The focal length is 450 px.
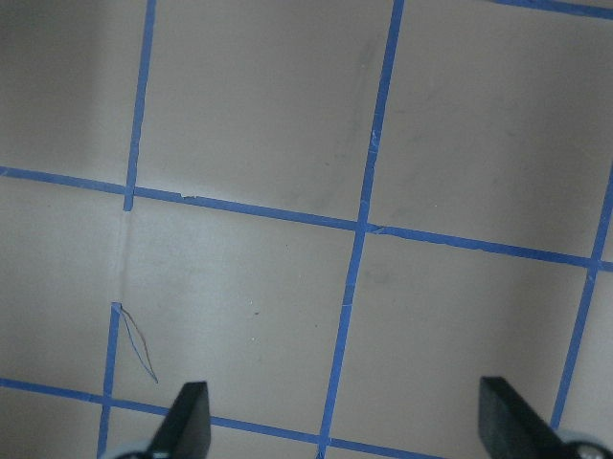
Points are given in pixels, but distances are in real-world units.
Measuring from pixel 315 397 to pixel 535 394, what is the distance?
23.7 cm

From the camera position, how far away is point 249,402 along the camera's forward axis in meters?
0.496

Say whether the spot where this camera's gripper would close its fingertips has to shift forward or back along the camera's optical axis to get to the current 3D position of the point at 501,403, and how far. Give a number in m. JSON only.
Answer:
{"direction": "back", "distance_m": 0.033}

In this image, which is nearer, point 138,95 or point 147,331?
point 138,95

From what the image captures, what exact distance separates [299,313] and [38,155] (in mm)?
326

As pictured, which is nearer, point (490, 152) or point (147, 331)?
point (490, 152)

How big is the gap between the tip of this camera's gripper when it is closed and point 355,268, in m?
0.311

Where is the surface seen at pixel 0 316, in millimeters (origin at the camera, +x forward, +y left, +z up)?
(501, 348, -97)

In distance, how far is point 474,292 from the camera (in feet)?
1.524

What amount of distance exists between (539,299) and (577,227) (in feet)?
0.272

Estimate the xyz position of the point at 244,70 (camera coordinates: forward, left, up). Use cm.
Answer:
(44.6, 6.3, 16.2)

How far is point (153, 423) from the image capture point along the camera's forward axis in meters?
0.504

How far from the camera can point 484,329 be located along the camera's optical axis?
18.48 inches

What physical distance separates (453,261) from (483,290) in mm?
44

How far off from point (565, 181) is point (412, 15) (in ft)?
0.732

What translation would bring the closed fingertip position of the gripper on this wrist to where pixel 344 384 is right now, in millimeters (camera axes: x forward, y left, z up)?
(326, -28, -111)

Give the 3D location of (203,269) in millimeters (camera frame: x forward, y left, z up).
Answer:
(478, 112, -41)

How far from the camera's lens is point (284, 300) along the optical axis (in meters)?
0.478

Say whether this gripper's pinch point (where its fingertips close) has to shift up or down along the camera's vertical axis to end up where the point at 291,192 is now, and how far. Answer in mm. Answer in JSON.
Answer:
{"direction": "up", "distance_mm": 98}

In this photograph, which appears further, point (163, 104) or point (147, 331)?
point (147, 331)

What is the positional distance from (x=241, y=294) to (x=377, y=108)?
0.240 m

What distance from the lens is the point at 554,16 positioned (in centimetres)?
42.1

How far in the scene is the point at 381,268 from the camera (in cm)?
46.7

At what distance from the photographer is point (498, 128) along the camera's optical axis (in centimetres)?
43.9

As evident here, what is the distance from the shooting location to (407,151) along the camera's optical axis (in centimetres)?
44.8
